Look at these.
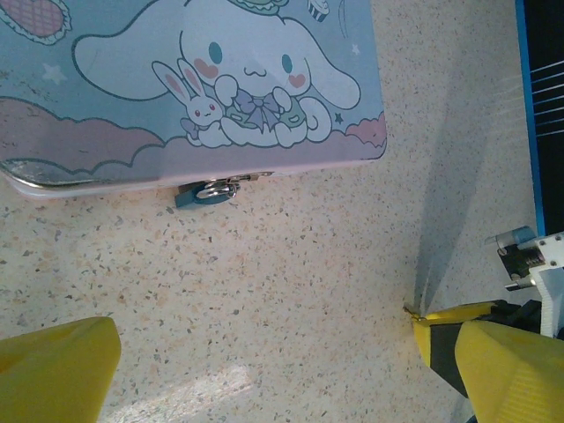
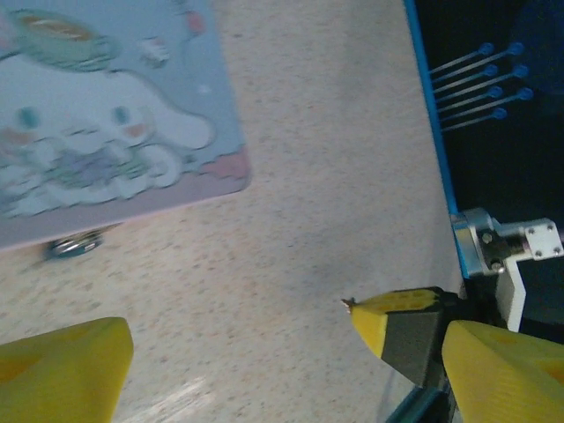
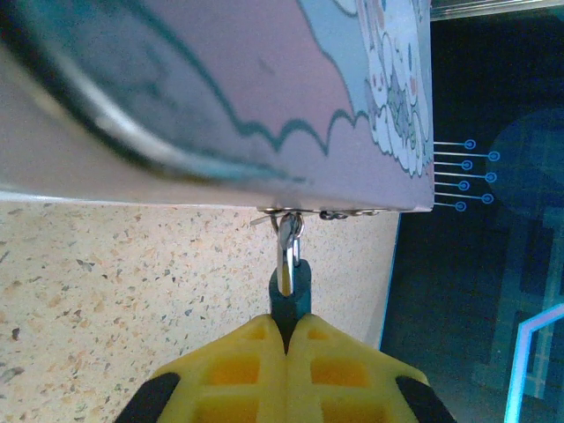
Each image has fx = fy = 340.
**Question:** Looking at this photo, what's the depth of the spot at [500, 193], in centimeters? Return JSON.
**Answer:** {"answer_cm": 57.1}

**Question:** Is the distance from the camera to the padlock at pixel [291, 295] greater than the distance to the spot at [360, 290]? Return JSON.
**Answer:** {"answer": false}

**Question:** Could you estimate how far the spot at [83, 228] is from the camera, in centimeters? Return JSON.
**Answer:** {"answer_cm": 11.2}

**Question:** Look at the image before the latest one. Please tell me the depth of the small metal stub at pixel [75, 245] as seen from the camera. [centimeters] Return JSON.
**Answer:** {"answer_cm": 16.9}

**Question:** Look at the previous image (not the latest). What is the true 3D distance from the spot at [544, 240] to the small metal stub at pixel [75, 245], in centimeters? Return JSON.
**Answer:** {"answer_cm": 25.8}

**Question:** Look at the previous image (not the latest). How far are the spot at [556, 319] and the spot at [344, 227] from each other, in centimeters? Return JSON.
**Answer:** {"answer_cm": 44.7}

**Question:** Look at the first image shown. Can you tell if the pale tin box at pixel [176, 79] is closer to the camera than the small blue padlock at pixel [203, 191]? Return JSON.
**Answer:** {"answer": true}

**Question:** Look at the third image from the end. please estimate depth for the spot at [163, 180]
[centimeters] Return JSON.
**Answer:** {"answer_cm": 11.7}

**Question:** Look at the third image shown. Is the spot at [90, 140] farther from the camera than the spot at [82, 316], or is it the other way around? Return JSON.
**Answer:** {"answer": "spot at [82, 316]"}

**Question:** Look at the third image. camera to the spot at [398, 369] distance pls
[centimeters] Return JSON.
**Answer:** {"answer_cm": 6.4}

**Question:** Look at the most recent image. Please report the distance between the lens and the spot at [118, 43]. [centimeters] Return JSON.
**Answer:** {"answer_cm": 3.3}

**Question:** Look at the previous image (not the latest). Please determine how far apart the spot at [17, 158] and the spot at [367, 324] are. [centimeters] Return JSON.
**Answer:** {"answer_cm": 23.5}

